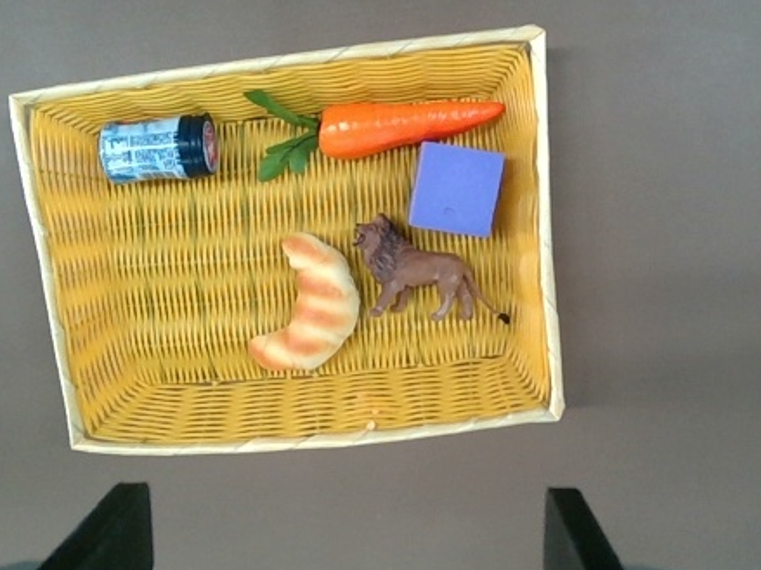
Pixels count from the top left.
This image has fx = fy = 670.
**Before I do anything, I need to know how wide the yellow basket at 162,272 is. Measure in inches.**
About 15.1 in across.

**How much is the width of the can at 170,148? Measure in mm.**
About 42 mm.

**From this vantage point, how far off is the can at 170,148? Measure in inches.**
I'd say 19.5 in.

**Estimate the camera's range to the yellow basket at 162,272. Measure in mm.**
Its depth is about 563 mm.

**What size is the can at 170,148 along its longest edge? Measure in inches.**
It's 3.4 in long.

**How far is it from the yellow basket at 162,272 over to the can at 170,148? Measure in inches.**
Looks like 4.7 in.

